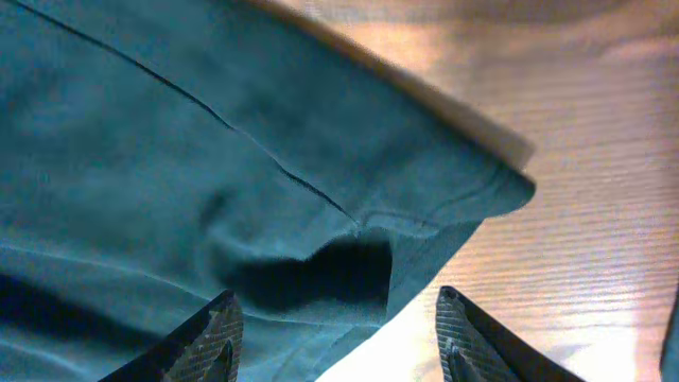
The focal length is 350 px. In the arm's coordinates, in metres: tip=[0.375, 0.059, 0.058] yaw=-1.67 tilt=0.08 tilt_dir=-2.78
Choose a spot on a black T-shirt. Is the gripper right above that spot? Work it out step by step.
Black T-shirt: pixel (212, 159)
Where the gripper would land: (331, 190)
Error right in the image ≈ -0.054 m
Error up in the image ≈ 0.014 m
Image right, in the arm's axes = (cos(yaw), sin(yaw)) = (cos(-1.67), sin(-1.67)) = (-0.099, -0.995)
Image up, in the arm's axes = (-sin(yaw), cos(yaw)) = (0.995, -0.099)
Move = error right × image right + error up × image up = -0.054 × (-0.099, -0.995) + 0.014 × (0.995, -0.099) = (0.019, 0.052) m
Goal = tip + move = (0.375, 0.059) + (0.019, 0.052) = (0.394, 0.111) m
Distance to move = √(0.019² + 0.052²) = 0.055 m
Lined up (within 0.02 m)? 0.055 ≥ 0.02, so no
